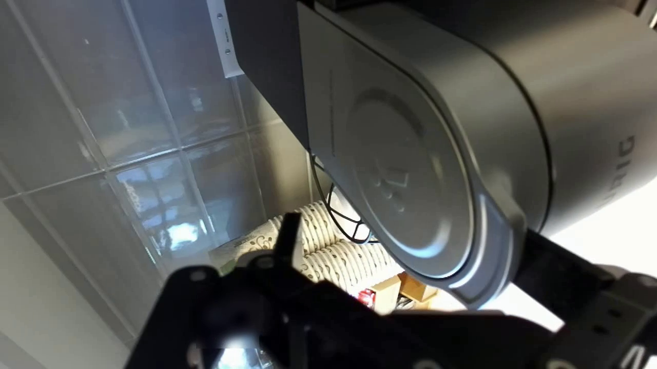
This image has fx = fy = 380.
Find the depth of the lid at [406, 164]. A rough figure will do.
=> about 17 cm
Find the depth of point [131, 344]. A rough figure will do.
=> about 79 cm
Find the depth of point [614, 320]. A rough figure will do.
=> about 9 cm
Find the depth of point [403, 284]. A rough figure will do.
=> about 85 cm
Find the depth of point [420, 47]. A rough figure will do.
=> about 16 cm
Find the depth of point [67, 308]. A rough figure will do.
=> about 56 cm
